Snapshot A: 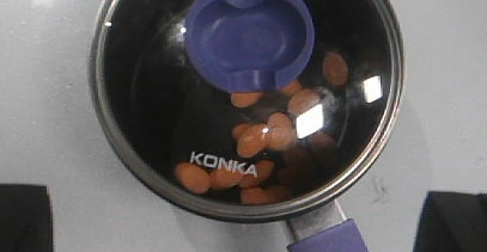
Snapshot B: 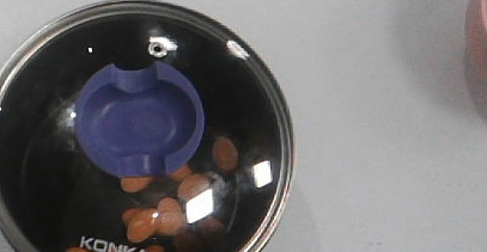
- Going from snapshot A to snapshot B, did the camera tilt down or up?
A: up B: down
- A
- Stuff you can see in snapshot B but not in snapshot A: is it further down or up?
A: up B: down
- A
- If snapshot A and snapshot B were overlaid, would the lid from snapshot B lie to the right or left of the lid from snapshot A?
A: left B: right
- A
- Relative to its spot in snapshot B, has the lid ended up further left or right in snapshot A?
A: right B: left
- A
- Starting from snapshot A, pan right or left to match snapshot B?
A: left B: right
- B
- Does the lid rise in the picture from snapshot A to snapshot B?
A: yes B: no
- B
